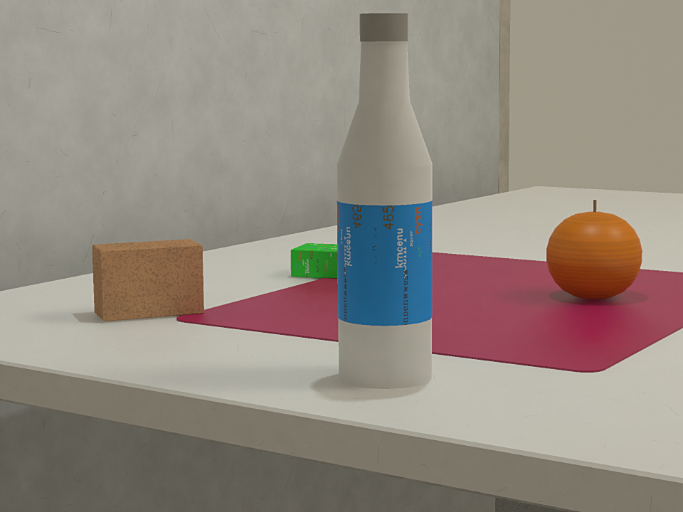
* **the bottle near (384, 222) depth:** 827mm
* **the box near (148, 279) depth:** 1063mm
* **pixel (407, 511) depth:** 1983mm
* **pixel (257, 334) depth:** 1008mm
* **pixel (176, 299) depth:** 1073mm
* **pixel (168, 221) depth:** 1495mm
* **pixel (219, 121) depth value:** 1555mm
